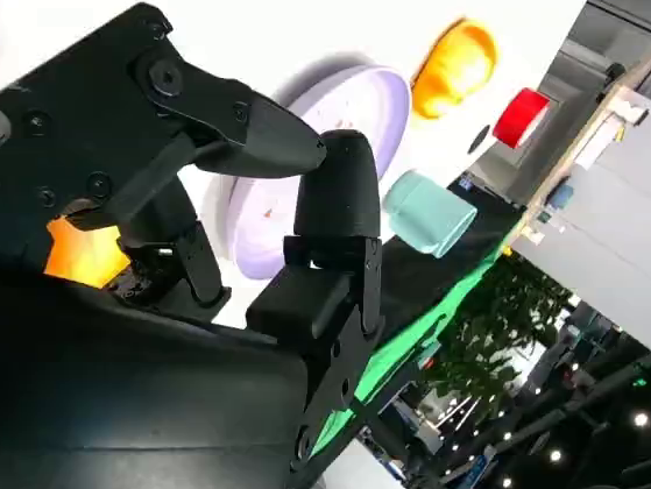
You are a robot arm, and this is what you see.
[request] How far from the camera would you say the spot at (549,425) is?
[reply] Estimated at 4.33 m.
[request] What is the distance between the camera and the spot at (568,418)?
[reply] It's about 4.28 m away.
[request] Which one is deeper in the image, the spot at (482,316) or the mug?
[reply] the spot at (482,316)
